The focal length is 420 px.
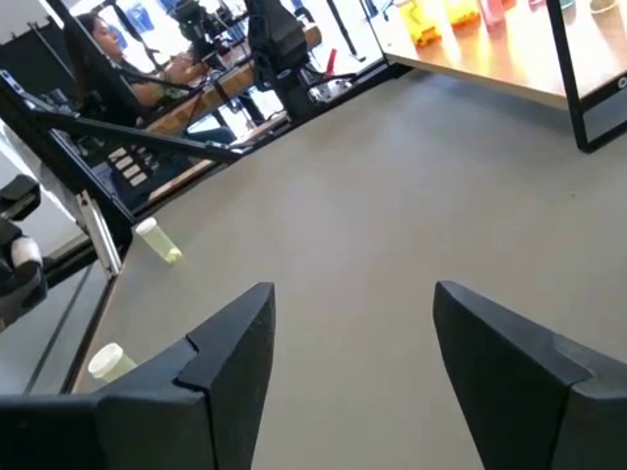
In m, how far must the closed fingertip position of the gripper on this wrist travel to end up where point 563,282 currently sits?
0.184

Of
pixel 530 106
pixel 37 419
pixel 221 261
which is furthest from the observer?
pixel 221 261

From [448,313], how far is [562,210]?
0.764 feet

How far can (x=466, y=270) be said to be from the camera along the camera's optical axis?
0.930ft

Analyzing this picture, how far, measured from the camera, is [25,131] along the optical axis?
0.609m

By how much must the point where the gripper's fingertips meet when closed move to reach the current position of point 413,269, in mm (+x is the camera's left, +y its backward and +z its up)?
(-60, -203, -7)

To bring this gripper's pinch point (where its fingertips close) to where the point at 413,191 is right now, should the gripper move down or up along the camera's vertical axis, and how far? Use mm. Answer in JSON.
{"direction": "up", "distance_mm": 59}

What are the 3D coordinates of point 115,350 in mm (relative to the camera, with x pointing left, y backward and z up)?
(151, -328, -88)

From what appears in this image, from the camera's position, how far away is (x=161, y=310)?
18.16 inches

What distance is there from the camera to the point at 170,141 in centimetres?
66.1

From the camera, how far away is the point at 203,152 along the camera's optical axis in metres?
0.680

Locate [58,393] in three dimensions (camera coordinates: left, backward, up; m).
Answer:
(0.264, -0.446, -0.164)

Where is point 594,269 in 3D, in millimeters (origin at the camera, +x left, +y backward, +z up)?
(-159, -235, -20)

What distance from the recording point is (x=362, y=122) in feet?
1.893

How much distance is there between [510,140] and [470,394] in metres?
0.341

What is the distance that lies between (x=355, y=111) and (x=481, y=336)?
22.64 inches

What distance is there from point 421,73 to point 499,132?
0.255 meters

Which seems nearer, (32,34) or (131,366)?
(131,366)

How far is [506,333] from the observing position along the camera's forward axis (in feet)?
0.245

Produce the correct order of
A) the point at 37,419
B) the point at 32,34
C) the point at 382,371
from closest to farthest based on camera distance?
1. the point at 37,419
2. the point at 382,371
3. the point at 32,34

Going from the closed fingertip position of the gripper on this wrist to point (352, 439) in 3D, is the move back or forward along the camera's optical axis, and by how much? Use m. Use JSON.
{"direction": "forward", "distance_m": 0.125}

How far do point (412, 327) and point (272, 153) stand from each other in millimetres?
444

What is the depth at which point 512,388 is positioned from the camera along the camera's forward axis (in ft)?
0.231

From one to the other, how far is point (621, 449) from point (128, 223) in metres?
0.741

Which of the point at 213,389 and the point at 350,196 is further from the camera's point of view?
the point at 350,196

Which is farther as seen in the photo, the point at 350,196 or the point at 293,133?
the point at 293,133

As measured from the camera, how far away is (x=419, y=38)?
1.832 ft
